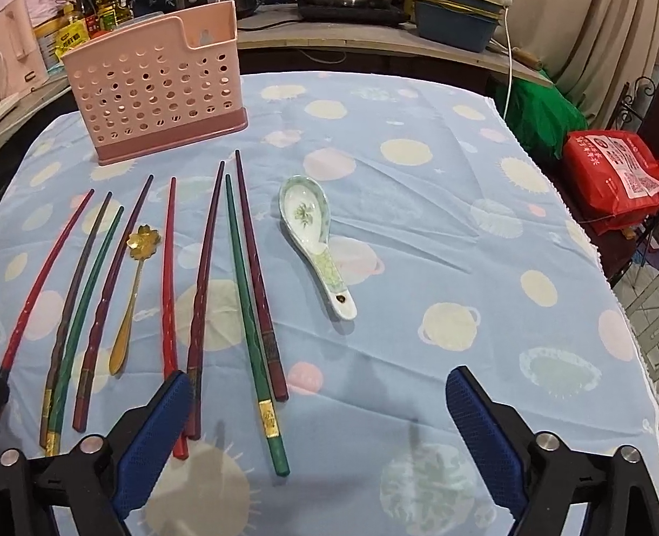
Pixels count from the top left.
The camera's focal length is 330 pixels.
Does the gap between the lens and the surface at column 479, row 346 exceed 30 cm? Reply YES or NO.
NO
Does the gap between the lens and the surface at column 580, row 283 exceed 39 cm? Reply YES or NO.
NO
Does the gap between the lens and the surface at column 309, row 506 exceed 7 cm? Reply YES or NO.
YES
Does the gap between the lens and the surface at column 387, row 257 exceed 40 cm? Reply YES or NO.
NO
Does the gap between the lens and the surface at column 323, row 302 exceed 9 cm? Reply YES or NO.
YES
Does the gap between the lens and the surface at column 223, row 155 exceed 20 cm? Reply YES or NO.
YES
